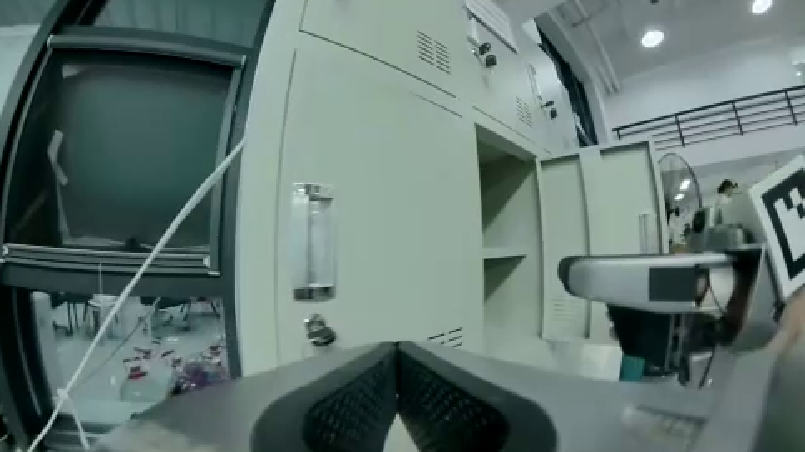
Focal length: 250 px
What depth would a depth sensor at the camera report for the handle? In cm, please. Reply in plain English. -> It's about 22.8 cm away.
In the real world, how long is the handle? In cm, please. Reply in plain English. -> It comes to about 10.0 cm.
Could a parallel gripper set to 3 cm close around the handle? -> no
